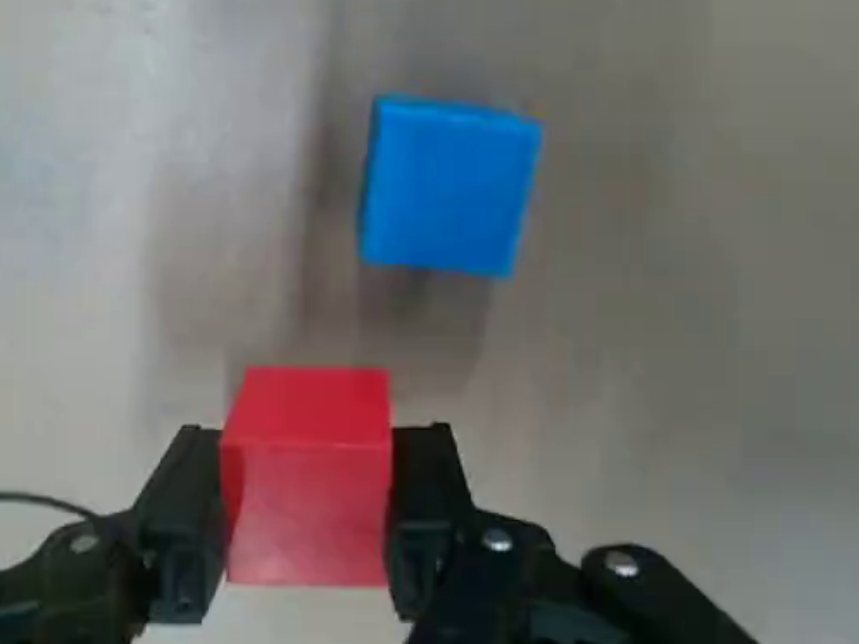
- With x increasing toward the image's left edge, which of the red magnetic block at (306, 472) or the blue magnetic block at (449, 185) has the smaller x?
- the blue magnetic block
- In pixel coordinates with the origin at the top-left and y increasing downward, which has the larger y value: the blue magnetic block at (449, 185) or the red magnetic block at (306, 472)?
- the red magnetic block
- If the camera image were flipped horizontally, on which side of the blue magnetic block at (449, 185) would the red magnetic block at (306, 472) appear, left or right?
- right
